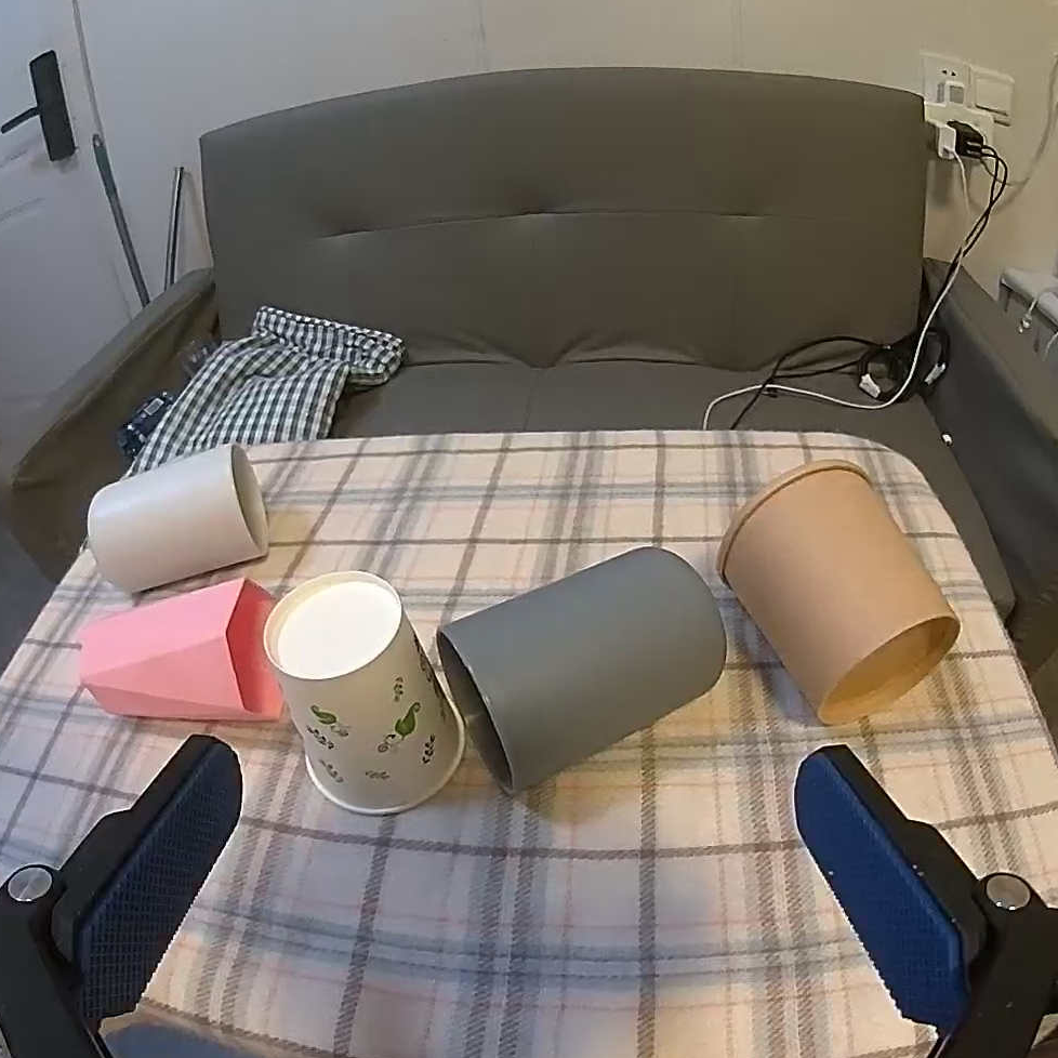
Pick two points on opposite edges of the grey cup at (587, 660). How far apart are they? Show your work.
True size ≈ 6.6 cm
Opposite edges: (556, 581), (620, 741)
Size in the image = √((620 − 556)² + (741 − 581)²) = 172 px
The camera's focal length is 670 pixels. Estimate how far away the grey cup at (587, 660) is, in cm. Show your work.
Depth = focal length × true size / size in the image = 670 × 6.6 / 172 = 25.7 cm
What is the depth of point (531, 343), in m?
0.980
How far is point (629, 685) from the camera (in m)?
0.238
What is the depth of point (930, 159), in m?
0.734
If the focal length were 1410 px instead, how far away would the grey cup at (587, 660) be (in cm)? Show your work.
Depth = focal length × true size / size in the image = 1410 × 6.6 / 172 = 54.1 cm
